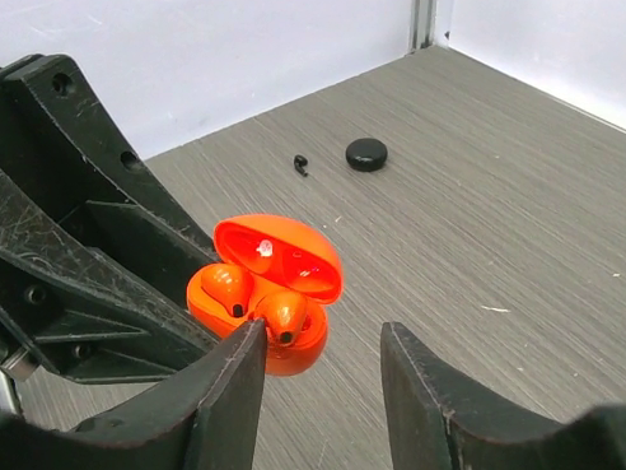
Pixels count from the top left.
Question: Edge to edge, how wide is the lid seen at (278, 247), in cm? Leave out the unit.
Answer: 2.1

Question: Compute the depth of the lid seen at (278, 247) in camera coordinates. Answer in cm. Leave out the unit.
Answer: 15.9

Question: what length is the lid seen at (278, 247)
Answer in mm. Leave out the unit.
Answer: 43

